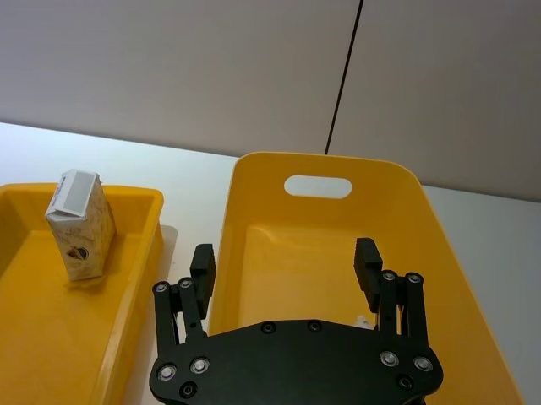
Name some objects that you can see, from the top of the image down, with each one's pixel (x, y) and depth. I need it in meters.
small carton box: [79, 216], 0.295 m
yellow plastic bin: [282, 256], 0.414 m
yellow plastic bin: [62, 341], 0.311 m

